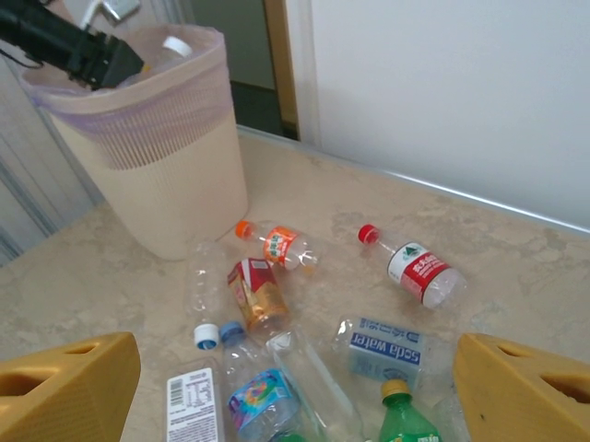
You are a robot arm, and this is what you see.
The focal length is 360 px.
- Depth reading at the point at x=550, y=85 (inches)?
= 21.4
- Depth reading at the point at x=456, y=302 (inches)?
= 19.6
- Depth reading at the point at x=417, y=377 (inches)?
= 15.3
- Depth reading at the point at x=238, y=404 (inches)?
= 15.1
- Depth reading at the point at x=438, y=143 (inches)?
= 28.2
